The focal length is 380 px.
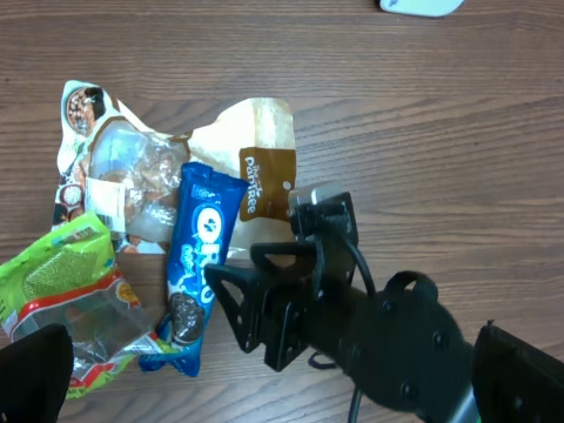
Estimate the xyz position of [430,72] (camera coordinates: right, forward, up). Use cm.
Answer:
(16.6, 43.3, 15.6)

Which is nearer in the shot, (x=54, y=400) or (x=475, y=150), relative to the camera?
(x=54, y=400)

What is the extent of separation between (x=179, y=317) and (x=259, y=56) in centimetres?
27.0

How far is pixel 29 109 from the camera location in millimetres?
351

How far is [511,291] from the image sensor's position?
43.8 cm

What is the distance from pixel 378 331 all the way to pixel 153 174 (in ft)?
0.80

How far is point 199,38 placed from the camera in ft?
1.27

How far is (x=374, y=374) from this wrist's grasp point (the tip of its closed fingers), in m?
0.11

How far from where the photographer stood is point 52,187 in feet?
1.15

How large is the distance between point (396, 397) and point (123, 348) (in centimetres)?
21.0

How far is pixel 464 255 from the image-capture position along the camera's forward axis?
429 millimetres

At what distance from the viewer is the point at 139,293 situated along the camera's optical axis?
362mm

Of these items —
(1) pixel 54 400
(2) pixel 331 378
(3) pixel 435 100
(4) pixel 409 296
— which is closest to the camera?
(1) pixel 54 400

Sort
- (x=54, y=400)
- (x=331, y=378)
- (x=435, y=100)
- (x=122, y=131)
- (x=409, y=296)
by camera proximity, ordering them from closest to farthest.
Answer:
(x=54, y=400) → (x=409, y=296) → (x=122, y=131) → (x=331, y=378) → (x=435, y=100)

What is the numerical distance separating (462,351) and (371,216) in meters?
0.33

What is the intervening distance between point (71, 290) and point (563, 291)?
0.52 m

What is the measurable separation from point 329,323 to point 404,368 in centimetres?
7.7

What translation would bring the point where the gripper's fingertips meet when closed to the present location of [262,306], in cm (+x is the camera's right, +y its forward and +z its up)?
(-0.9, 17.5, -3.3)

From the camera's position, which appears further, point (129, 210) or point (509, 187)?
point (509, 187)

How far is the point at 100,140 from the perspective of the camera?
348 millimetres

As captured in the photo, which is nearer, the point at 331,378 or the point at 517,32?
the point at 331,378

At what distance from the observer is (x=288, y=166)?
0.39 meters

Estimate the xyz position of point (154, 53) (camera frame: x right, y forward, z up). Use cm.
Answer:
(-12.8, 37.7, 15.8)

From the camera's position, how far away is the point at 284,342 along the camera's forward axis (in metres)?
0.27

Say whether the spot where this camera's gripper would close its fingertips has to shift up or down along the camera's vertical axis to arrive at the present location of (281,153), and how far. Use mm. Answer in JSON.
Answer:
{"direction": "up", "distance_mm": 93}

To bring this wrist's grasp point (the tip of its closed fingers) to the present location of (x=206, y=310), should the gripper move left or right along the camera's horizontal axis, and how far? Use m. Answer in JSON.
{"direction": "left", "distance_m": 0.062}

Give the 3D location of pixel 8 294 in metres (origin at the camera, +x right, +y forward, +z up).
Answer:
(-0.215, 0.289, -0.065)
